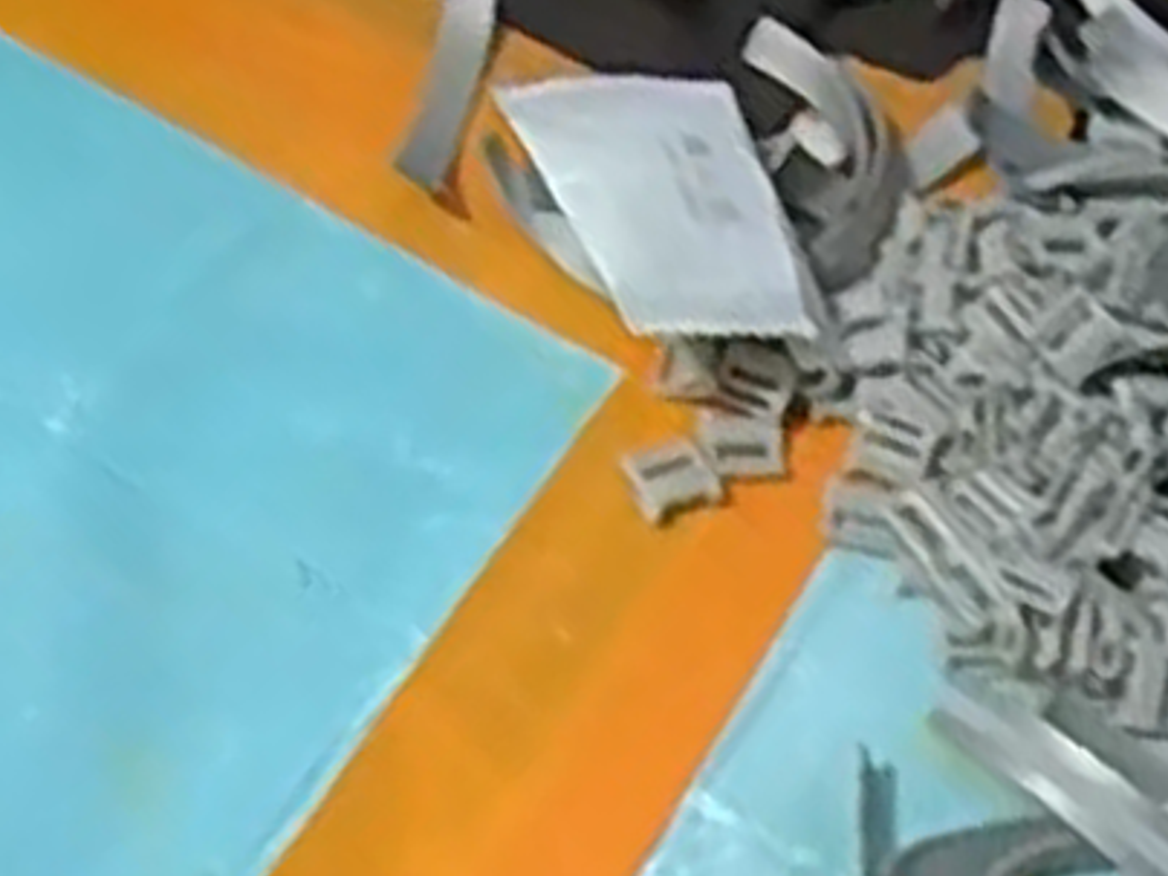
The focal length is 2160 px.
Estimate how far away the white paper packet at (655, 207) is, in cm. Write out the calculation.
Endpoints: (495, 92), (817, 333)
True size: about 6.4 cm
Size in pixels = sqrt((817 - 495)^2 + (333 - 92)^2) = 402 px
Distance = focal length * true size / size in pixels = 2160 * 6.4 / 402 = 34.4 cm
